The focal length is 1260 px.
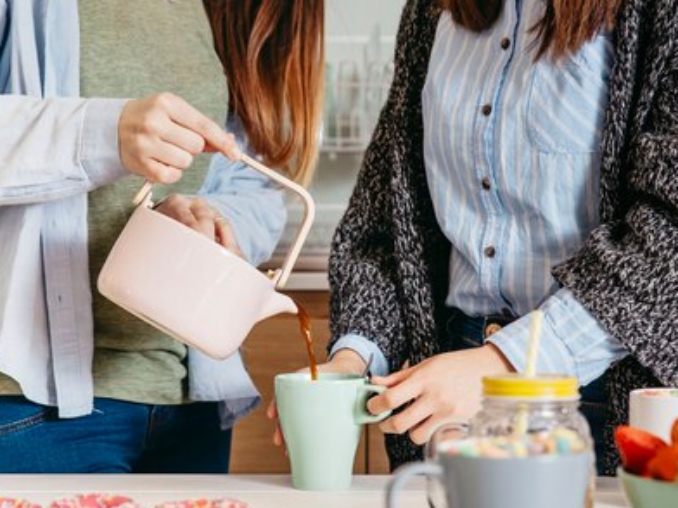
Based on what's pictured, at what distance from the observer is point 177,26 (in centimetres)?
150

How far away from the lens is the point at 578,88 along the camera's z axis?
4.31ft

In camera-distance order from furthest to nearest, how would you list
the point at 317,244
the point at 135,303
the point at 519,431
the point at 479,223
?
the point at 317,244 > the point at 479,223 > the point at 135,303 > the point at 519,431

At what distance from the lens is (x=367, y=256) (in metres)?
1.47

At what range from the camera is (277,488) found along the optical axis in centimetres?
112

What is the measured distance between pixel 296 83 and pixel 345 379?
57 cm

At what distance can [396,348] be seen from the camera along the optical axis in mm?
1398

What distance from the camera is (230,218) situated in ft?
4.98

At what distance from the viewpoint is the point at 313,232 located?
9.64 feet

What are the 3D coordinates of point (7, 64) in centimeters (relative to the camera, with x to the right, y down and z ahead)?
(-36, -21, 137)

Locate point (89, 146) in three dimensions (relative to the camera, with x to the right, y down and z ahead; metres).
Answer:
(-0.25, -0.11, 1.26)

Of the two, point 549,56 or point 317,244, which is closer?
point 549,56

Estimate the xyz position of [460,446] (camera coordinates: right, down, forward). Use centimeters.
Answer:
(7, 11, 74)

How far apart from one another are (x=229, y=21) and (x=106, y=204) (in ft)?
1.06

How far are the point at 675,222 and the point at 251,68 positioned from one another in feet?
1.99

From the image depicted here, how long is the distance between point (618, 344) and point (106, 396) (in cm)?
55

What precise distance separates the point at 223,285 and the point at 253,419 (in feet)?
4.33

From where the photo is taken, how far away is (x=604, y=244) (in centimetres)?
121

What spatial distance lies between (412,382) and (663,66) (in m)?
0.42

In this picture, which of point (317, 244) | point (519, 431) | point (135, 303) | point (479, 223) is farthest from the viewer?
point (317, 244)

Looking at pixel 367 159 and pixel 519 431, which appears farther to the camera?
pixel 367 159

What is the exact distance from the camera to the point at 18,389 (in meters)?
1.32
